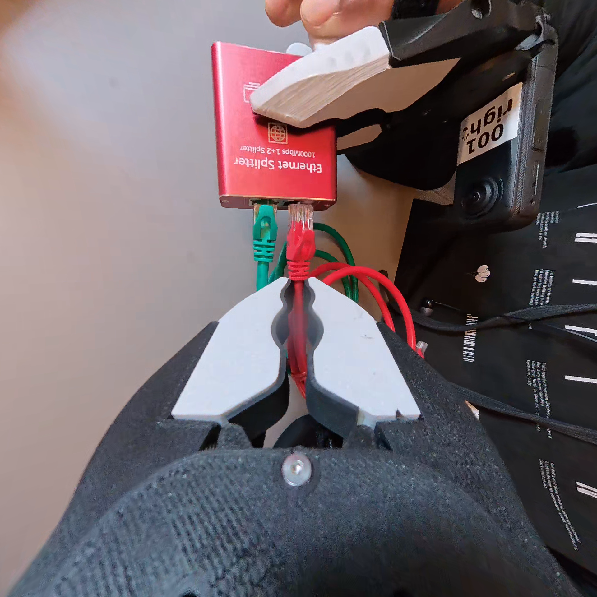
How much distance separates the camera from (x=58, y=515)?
170 millimetres

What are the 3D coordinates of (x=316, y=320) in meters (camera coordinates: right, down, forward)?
(0.007, 0.009, 0.097)

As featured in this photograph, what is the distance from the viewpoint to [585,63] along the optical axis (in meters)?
0.24

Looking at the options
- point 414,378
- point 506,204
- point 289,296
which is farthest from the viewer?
point 506,204

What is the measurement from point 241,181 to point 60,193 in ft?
0.39

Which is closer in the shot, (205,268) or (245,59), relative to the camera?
(245,59)

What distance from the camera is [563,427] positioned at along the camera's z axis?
205 mm

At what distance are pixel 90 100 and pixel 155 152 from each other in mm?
38

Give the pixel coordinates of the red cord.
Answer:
[298,323]

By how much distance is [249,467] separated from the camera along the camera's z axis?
0.164 ft

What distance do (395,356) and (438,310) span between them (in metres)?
0.23

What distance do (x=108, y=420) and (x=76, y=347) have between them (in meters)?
0.06

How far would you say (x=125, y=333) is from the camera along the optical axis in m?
0.17

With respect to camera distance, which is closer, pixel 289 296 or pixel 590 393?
pixel 289 296

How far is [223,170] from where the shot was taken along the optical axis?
109mm

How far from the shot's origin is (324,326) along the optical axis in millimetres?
93

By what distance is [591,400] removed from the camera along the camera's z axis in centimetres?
20.2

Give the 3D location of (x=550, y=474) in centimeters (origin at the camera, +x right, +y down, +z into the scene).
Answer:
(21.3, 14.9, 21.2)
